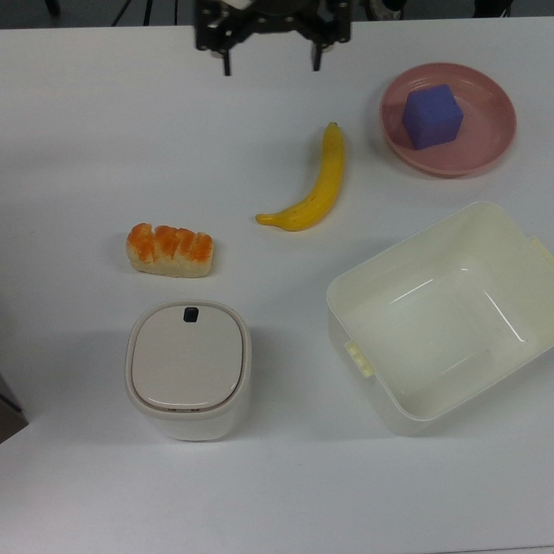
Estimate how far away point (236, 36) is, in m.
0.64
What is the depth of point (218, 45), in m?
0.66
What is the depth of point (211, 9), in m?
0.61
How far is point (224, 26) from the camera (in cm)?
66.1
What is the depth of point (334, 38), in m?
0.67
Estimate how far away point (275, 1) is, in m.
0.58
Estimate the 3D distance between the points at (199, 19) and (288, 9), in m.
0.09
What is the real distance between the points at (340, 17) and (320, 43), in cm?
3.7
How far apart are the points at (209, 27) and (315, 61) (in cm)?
12.0
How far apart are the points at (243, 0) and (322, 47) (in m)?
0.18
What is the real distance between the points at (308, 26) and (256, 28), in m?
0.05
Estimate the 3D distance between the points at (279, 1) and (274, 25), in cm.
6.3
